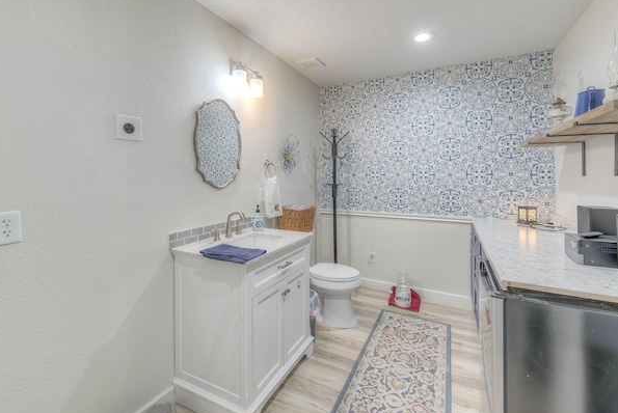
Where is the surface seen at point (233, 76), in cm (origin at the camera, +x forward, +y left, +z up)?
(193, 54, 93)

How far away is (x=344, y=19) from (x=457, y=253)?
92.4 inches

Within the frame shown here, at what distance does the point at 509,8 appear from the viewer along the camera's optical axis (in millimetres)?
1772

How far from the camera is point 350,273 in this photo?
8.06 ft

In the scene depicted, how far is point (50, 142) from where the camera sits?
1.11 meters

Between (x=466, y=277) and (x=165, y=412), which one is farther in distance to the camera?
(x=466, y=277)

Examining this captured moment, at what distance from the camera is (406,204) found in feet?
9.68

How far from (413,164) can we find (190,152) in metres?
2.20

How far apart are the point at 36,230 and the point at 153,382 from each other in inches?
39.2

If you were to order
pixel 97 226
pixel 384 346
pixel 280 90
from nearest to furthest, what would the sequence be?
1. pixel 97 226
2. pixel 384 346
3. pixel 280 90

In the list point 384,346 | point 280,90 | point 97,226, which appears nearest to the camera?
point 97,226

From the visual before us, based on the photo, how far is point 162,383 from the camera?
1.57m

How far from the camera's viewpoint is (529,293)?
1.06 m

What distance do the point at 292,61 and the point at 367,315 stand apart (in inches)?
99.0

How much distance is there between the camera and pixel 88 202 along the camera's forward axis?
1.23 m

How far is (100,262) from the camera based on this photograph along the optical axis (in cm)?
129

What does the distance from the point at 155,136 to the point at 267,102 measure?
3.69ft

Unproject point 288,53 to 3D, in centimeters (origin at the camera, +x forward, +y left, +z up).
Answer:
(240, 18, 137)

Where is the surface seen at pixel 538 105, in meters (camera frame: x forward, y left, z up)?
(2.39, -2.03, 0.90)

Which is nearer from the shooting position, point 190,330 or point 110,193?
point 110,193

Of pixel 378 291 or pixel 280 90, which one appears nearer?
pixel 280 90

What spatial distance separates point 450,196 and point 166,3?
9.04ft

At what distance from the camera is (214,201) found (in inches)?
73.5
